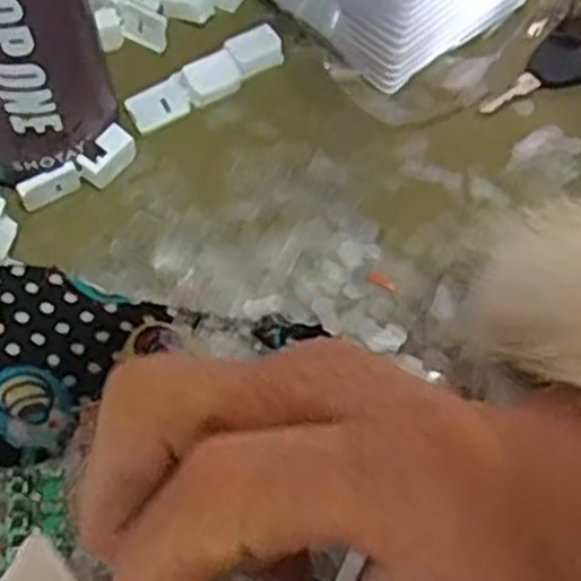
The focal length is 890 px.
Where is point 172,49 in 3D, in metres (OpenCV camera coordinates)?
(-0.060, -0.123, 0.439)

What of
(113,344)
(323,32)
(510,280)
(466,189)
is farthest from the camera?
(323,32)

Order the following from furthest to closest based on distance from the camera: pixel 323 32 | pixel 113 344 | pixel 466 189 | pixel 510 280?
pixel 323 32
pixel 466 189
pixel 113 344
pixel 510 280

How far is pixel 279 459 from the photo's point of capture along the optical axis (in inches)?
6.40

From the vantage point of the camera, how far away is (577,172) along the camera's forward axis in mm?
383

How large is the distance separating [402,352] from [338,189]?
7.8cm

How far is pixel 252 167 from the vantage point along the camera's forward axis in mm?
393

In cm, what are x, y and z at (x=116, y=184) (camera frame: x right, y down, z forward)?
(-7.9, -4.8, 39.5)

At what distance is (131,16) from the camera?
1.402ft

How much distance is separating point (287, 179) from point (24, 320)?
5.11 inches

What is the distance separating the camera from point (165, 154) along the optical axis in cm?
39.7

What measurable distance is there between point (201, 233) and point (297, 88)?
92 mm

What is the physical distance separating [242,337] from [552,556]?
17.0cm

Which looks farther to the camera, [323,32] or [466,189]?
[323,32]

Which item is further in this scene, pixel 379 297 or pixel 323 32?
pixel 323 32

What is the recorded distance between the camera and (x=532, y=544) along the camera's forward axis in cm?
19.1

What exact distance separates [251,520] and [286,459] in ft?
0.04

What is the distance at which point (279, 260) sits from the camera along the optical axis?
1.209 ft

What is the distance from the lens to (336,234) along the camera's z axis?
373 mm

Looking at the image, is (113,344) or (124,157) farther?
(124,157)

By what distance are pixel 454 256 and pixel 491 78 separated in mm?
94

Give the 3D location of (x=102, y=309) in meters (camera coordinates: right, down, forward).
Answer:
(-0.073, 0.007, 0.338)

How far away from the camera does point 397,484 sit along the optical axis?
0.545 feet
